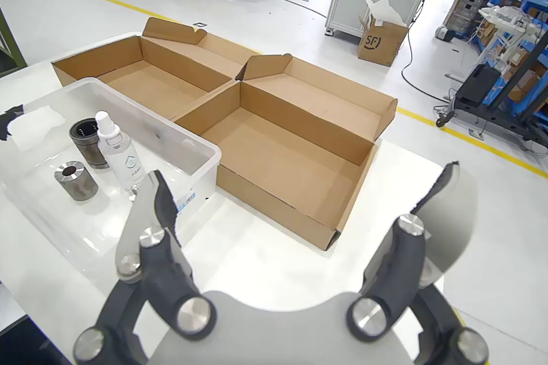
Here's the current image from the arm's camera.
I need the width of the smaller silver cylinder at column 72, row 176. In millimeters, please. about 40 millimeters
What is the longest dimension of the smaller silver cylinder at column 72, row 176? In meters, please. about 0.062 meters
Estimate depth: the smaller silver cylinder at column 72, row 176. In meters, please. about 0.314 meters
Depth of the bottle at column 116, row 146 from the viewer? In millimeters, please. about 304 millimeters
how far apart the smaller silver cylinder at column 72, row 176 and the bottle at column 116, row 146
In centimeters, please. about 8.7 centimeters
